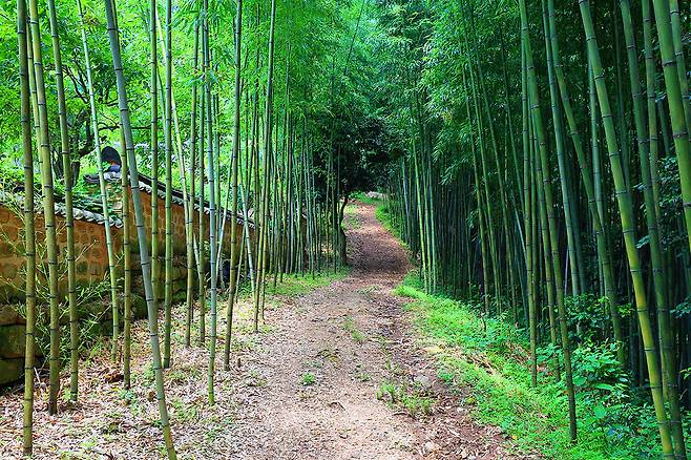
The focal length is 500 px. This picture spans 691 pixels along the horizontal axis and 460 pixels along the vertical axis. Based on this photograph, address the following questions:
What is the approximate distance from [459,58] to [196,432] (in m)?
4.25

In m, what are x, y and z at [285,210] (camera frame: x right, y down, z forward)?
(-1.08, -0.35, 8.91)

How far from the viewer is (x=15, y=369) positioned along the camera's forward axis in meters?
3.50

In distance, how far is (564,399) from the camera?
3.21 metres

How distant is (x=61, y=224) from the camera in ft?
12.8

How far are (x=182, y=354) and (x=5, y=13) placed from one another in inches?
140

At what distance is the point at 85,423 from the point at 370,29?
358 inches

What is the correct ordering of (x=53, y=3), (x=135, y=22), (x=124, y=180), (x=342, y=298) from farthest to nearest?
(x=342, y=298), (x=135, y=22), (x=124, y=180), (x=53, y=3)

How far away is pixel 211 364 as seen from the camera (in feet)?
10.8

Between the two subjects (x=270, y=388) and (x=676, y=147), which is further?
(x=270, y=388)

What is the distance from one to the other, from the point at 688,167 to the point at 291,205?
26.9 ft

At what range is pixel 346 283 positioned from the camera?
406 inches

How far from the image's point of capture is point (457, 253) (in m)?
8.73

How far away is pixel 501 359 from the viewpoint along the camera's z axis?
14.5 ft

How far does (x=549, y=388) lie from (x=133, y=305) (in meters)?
4.04

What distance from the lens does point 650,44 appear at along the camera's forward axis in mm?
1896

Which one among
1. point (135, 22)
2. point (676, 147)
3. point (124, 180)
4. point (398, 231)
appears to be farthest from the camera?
point (398, 231)

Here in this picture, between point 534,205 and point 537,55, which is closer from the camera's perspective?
point 534,205

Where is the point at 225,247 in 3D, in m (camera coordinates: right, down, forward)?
(-2.04, 0.29, 8.45)

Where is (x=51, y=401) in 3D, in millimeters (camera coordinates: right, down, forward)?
(-1648, 964, 2791)

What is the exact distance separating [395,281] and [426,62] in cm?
553

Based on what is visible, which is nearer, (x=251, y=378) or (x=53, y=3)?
(x=53, y=3)

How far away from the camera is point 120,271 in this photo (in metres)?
5.00
